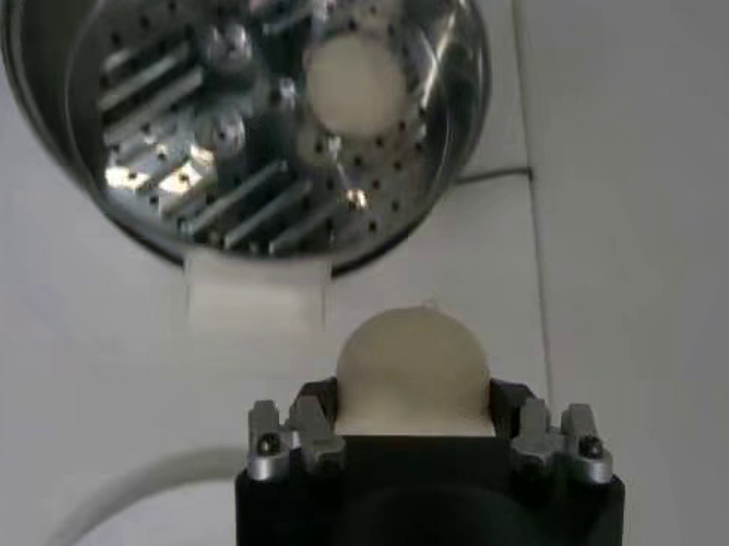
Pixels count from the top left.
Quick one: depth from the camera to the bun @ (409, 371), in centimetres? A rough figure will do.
About 21 centimetres.

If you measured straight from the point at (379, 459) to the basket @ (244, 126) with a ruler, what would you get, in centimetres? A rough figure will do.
That's roughly 30 centimetres.

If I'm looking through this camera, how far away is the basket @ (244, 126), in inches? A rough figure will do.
Maybe 15 inches.

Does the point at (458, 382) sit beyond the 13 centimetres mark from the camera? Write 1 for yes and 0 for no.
1

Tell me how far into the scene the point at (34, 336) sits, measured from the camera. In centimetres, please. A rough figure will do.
The depth is 45 centimetres.

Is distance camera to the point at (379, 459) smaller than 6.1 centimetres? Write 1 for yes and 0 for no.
0

